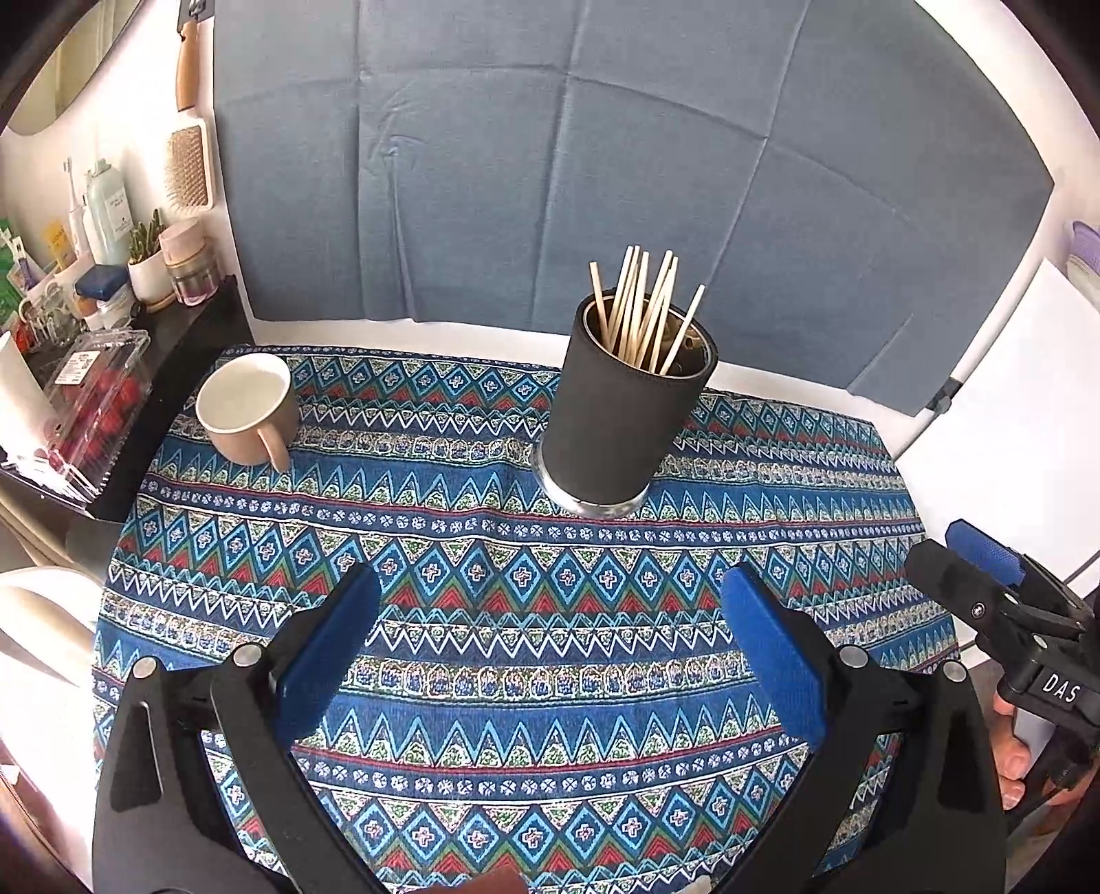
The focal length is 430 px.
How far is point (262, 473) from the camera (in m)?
0.326
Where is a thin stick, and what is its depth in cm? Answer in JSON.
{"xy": [670, 358], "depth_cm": 32.0}
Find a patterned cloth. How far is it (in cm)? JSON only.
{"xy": [548, 703], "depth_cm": 26.4}
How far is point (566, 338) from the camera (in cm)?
51.7
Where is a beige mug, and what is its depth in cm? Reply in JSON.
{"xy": [246, 408], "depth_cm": 31.5}
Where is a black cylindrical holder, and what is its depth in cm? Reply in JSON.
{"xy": [617, 417], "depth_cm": 29.4}
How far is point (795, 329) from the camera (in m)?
0.494
